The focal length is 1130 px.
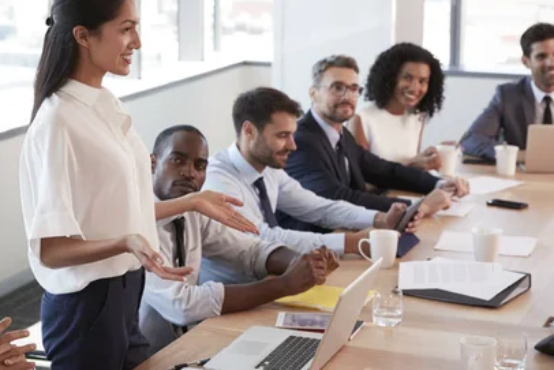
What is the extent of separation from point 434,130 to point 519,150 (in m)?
2.87

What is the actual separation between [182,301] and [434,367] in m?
0.75

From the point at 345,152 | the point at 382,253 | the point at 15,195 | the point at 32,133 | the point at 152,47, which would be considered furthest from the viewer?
the point at 152,47

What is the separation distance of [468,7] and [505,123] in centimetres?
329

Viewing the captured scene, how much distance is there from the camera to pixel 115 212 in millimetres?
2693

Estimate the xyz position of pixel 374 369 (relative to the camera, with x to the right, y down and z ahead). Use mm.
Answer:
(232, 439, 2718)

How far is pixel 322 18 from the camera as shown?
7.76m

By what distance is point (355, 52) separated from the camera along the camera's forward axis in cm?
780

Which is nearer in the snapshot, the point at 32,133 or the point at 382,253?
the point at 32,133

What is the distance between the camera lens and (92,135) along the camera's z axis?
8.77 ft

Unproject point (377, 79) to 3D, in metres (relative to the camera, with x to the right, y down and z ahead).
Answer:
(0.48, -0.50, 5.43)

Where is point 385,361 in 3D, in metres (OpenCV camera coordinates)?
(0.26, 0.43, 2.78)

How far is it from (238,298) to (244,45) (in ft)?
21.6

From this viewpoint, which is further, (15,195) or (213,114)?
(213,114)

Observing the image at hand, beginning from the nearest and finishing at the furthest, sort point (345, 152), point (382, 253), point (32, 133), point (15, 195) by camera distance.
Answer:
1. point (32, 133)
2. point (382, 253)
3. point (345, 152)
4. point (15, 195)

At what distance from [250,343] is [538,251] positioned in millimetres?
1382

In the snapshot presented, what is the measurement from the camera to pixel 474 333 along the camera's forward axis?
117 inches

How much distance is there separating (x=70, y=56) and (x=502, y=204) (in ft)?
7.68

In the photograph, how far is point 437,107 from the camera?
18.7 ft

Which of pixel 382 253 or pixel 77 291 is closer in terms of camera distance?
pixel 77 291

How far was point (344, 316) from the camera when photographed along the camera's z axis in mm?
2713

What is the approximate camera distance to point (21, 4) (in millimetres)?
6576

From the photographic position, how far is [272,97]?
400 centimetres
